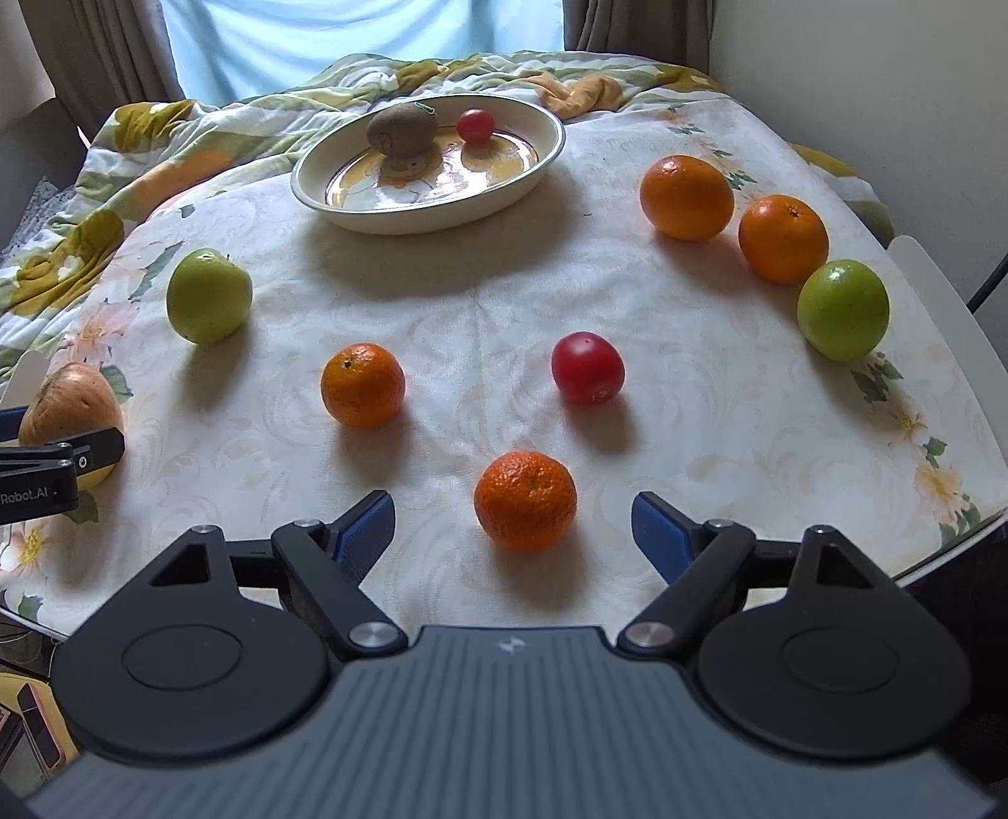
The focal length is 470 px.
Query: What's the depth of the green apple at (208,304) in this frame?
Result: It's about 21.4 centimetres away.
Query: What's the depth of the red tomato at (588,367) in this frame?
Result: It's about 18.7 centimetres away.
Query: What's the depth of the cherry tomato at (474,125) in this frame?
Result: It's about 32.4 centimetres away.
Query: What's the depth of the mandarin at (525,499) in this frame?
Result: It's about 13.0 centimetres away.
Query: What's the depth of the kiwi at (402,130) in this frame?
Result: It's about 30.9 centimetres away.
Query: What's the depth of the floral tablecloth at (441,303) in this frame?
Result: It's about 24.2 centimetres away.
